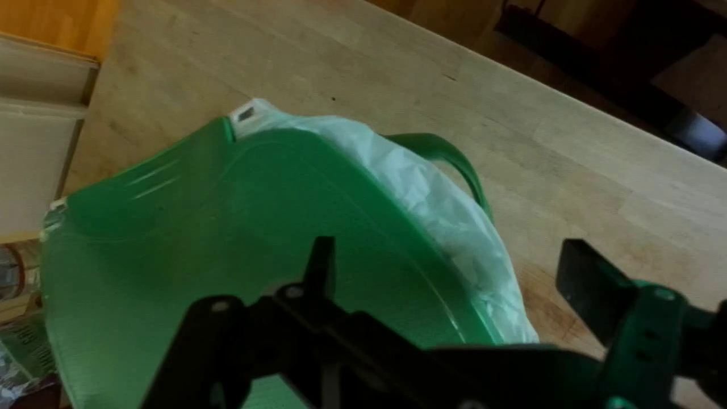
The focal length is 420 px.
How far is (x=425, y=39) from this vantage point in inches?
15.06

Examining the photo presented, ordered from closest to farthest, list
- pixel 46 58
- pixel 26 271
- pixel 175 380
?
pixel 175 380 → pixel 26 271 → pixel 46 58

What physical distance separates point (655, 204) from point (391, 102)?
24.0 centimetres

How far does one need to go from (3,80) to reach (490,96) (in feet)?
5.909

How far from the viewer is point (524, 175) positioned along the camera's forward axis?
36.6cm

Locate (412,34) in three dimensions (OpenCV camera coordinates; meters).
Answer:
(0.042, -0.159, 0.387)

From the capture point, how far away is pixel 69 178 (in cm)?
55.9

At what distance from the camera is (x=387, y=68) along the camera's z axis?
39.7 cm

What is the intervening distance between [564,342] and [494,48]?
1047mm

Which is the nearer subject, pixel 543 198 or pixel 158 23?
pixel 543 198

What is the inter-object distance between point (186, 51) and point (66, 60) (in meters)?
1.547

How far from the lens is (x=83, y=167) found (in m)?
0.548

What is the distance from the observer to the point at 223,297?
0.358 ft

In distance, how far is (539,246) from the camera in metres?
0.368

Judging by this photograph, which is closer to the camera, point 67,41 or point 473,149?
point 473,149

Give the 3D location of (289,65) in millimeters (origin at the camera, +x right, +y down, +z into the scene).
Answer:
(-80, -147, 433)

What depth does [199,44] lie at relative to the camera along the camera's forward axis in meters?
0.468

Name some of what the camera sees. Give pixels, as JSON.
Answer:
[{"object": "thin plastic bag", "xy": [443, 210]}]
